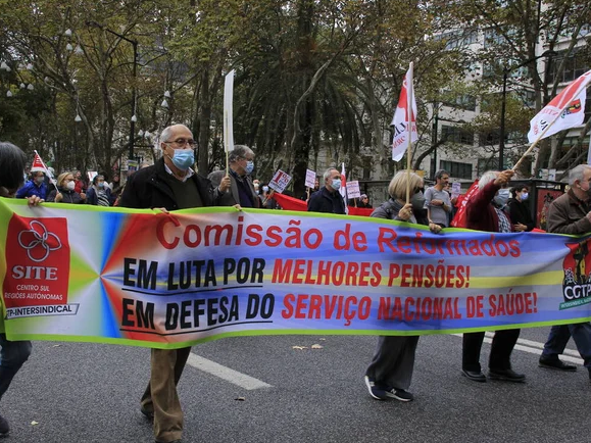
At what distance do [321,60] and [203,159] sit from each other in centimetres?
588

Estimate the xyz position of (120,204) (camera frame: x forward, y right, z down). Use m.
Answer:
(3.98, -1.12, -0.11)

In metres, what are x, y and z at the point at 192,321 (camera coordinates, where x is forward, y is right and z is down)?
(3.77, -0.63, 0.61)

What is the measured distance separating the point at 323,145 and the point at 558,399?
2410 centimetres

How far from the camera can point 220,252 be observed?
3935 mm

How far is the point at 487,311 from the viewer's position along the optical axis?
15.6ft

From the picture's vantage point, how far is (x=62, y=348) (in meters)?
5.93

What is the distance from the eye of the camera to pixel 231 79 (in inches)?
176

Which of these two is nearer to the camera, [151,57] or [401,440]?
[401,440]

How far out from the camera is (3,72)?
31468mm

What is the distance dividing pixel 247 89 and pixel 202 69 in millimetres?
5410

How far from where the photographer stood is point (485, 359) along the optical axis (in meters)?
6.09

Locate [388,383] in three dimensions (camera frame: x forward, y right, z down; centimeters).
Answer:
(469, 71, 123)

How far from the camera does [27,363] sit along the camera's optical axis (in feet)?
17.6

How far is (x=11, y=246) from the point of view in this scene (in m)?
3.66

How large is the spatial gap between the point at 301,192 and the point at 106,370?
853 inches

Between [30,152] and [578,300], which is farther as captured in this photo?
[30,152]

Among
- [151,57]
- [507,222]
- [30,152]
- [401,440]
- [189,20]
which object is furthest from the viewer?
[30,152]

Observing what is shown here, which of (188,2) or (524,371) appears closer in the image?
(524,371)

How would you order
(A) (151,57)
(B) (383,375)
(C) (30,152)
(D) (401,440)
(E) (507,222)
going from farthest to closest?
(C) (30,152) > (A) (151,57) > (E) (507,222) > (B) (383,375) > (D) (401,440)

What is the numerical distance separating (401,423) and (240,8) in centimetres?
1637

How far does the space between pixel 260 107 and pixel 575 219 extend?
21.2 metres

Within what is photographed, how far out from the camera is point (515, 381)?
528 centimetres
